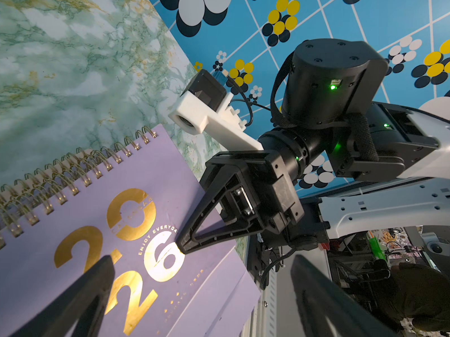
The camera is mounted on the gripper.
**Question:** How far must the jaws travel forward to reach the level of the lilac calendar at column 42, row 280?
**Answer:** 1 cm more.

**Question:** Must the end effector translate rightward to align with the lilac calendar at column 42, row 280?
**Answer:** No.

